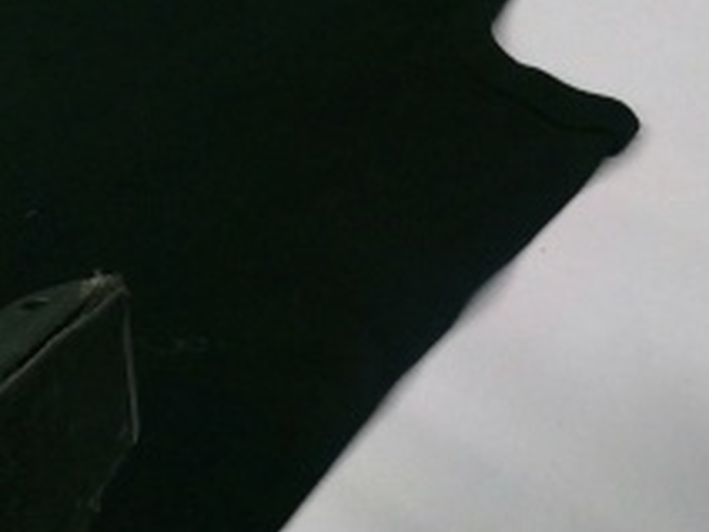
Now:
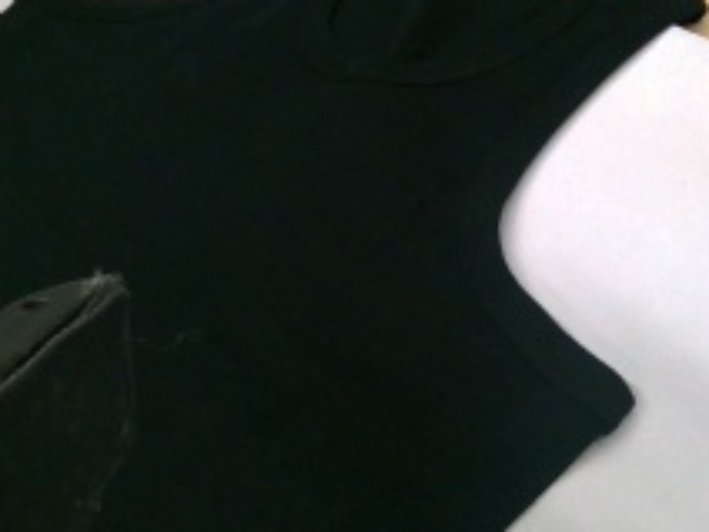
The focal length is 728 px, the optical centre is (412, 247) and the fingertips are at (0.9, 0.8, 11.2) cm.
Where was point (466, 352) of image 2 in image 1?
[477, 113]
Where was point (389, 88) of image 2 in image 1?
out of view
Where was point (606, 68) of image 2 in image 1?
out of view
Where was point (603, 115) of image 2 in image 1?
out of view
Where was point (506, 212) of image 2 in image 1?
[497, 24]
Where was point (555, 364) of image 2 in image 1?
[560, 107]
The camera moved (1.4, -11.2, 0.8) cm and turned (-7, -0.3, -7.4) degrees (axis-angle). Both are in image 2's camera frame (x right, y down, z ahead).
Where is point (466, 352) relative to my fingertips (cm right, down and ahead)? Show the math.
In image 1: (477, 113)
Lens distortion: small
Without the rotation = (477, 113) rotated by (7, 0.3, 7.4) degrees = (506, 29)
Parallax in y = 29 - 352 = -323 px
Pixels from centre = 29 - 247 = -218 px
Depth = (focal length * move down - pixels from centre * move ahead) / parallax = (728 * (-11.2) - (-218) * 0.8) / (-323) = (-8153.6 - (-174.4)) / (-323) = -7979.2 / (-323) = 24.7 cm
Right of the camera = (x - centre x) * depth / focal length = (466 - 412) * 24.7 / 728 = 1.8 cm
Down from the camera = (y - centre y) * depth / focal length = (352 - 247) * 24.7 / 728 = 3.6 cm
From the fingertips = (right, down, depth) - fingertips = (1.8, 3.6, 24.7) - (0.9, 0.8, 11.2) = (0.9, 2.8, 13.5) cm
Between the fingers? no
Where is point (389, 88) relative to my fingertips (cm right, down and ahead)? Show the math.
In image 1: out of view, so can't triangulate
Depth ≈ 33.2 cm
Right of the camera = (x - centre x) * depth / focal length = (389 - 412) * 33.2 / 728 = -1.0 cm
Down from the camera = (y - centre y) * depth / focal length = (88 - 247) * 33.2 / 728 = -7.3 cm
From the fingertips = (right, down, depth) - fingertips = (-1.0, -7.3, 33.2) - (0.9, 0.8, 11.2) = (-1.9, -8.1, 22.0) cm
Between the fingers? no
